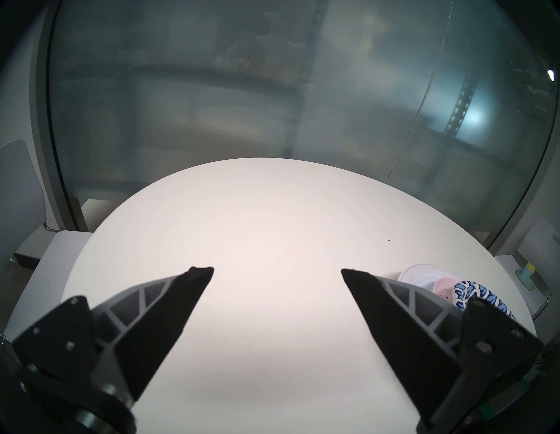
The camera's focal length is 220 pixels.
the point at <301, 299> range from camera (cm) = 28.3
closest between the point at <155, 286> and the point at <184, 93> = point at <155, 286>
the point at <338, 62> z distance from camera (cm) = 63.2
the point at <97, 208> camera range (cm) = 88.6
